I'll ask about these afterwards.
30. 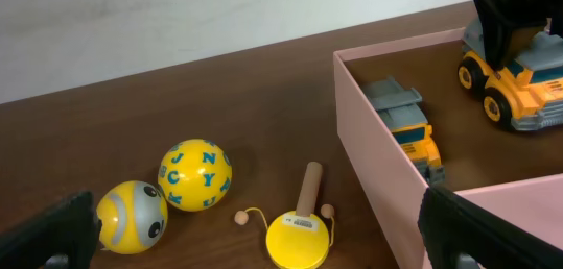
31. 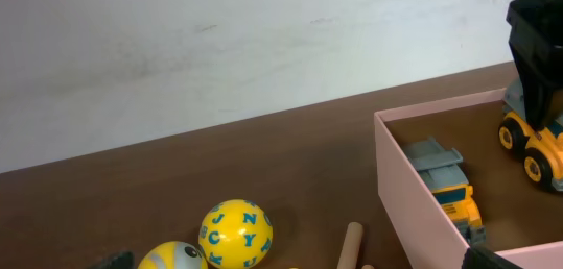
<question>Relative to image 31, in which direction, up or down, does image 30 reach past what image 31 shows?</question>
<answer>Down</answer>
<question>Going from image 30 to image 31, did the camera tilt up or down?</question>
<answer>Up</answer>
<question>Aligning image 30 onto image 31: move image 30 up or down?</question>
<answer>Down</answer>
